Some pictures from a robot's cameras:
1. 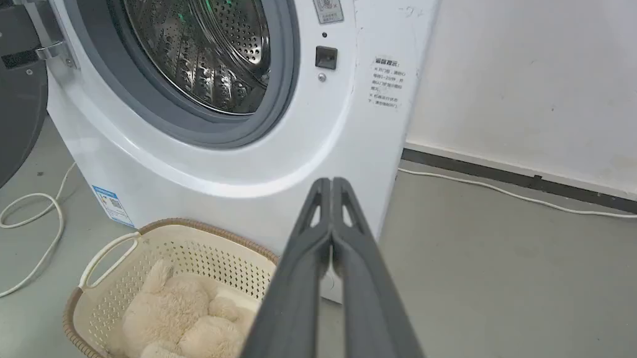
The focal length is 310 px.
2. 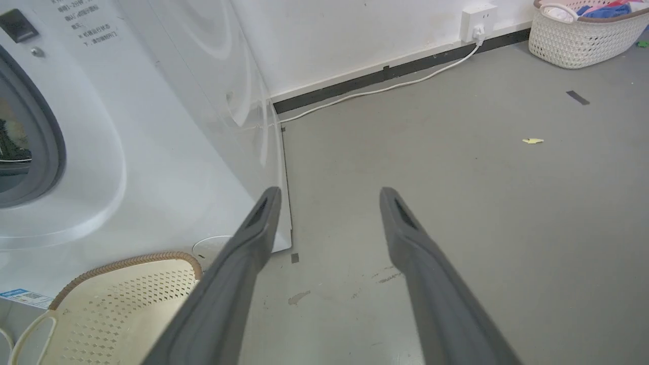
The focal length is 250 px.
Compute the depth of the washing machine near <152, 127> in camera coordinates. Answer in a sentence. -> The camera is 0.257 metres from the washing machine near <152, 127>.
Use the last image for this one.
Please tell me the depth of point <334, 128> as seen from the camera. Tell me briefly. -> Estimated at 0.767 metres.
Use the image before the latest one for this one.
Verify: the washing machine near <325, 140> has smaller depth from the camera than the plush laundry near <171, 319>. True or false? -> True.
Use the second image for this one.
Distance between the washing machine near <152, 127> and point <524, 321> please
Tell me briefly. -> Estimated: 0.571 metres.
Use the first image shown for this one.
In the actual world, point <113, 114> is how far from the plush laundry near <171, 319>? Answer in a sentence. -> They're about 0.341 metres apart.
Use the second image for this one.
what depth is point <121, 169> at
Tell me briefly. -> Looks like 0.303 metres.
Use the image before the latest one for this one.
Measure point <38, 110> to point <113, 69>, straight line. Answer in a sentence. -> My estimate is 0.127 metres.
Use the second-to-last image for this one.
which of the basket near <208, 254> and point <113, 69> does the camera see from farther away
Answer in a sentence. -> It's the basket near <208, 254>.
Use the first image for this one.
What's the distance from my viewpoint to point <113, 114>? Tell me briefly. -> Somewhere near 0.497 metres.
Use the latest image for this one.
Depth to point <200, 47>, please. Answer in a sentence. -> It's roughly 0.325 metres from the lens.
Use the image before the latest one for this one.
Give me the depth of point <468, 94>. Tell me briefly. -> About 0.774 metres from the camera.
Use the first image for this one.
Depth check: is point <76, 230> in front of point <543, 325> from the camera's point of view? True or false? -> False.
